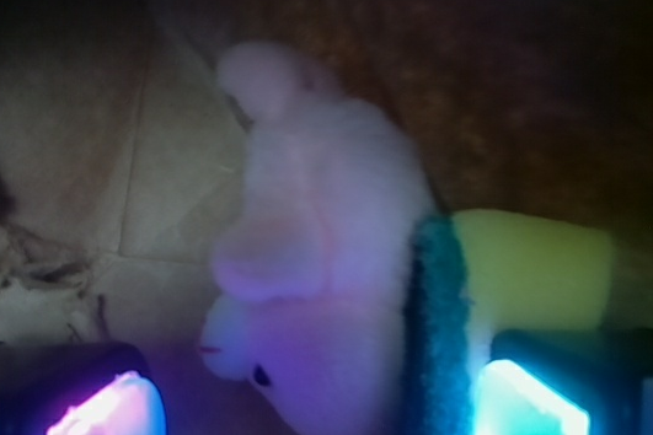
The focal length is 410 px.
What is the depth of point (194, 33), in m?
0.085
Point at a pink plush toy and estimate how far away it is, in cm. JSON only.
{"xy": [311, 266], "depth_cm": 7.5}
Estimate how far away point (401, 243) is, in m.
0.077
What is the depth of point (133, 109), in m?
0.079
